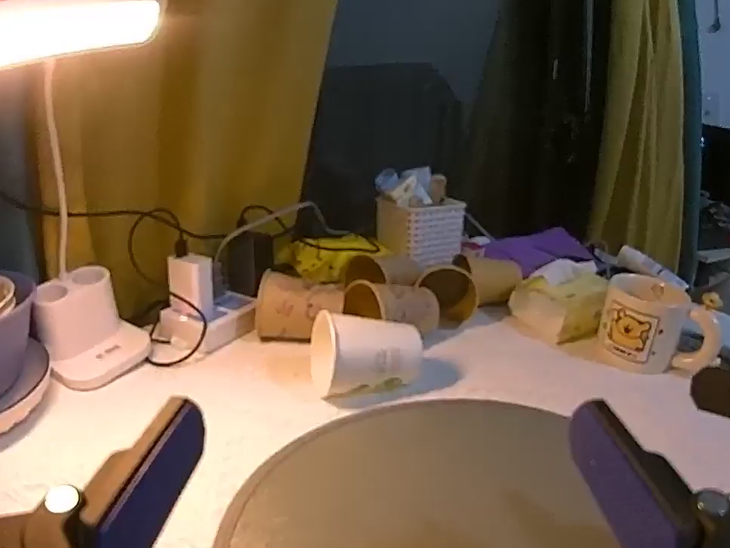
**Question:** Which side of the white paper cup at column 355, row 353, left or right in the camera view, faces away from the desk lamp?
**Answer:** right

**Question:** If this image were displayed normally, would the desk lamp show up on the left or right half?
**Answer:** left

